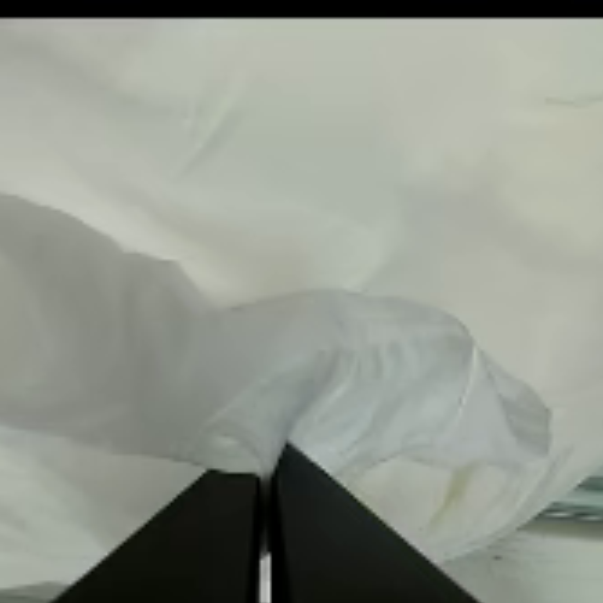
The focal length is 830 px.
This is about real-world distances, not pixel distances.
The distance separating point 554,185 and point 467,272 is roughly 45 mm.
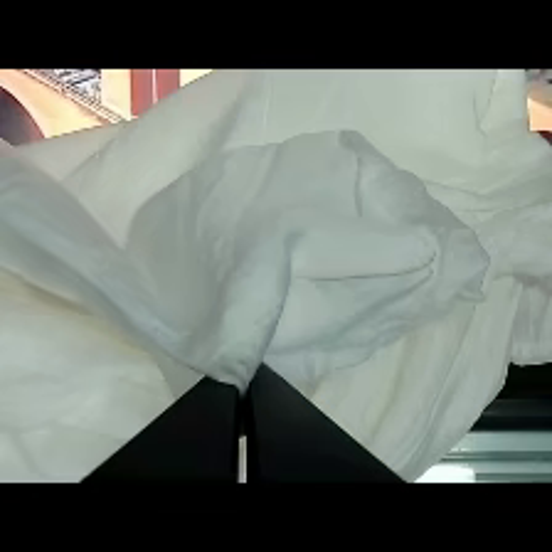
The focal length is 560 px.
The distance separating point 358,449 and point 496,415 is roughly 318 mm.
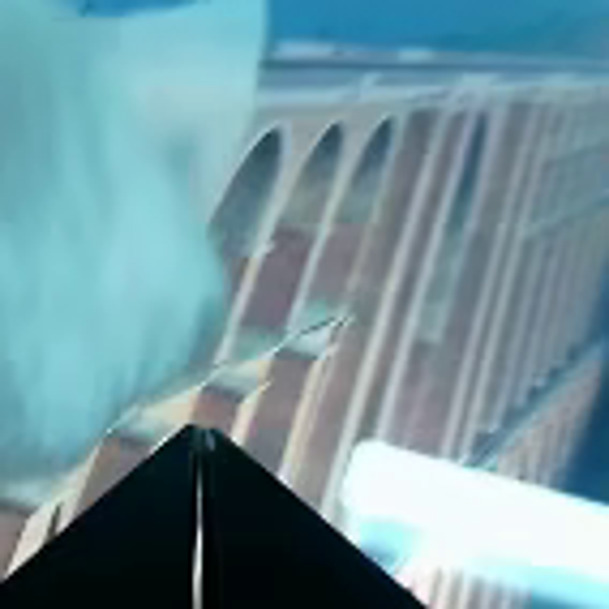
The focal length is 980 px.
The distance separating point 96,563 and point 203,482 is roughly 34 mm.
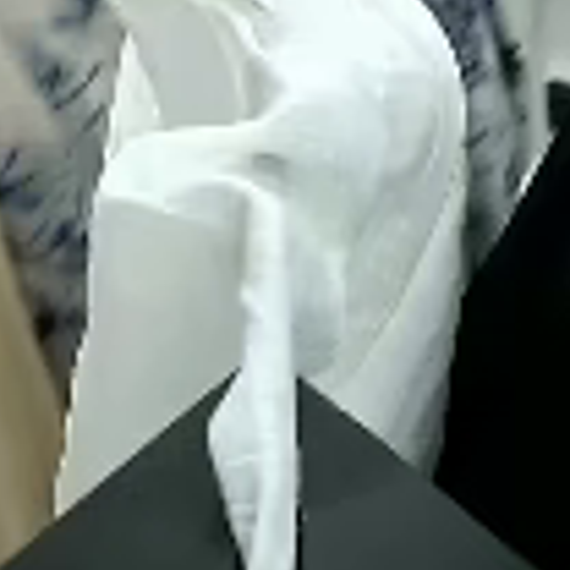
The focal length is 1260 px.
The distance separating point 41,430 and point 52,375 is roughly 29 mm.
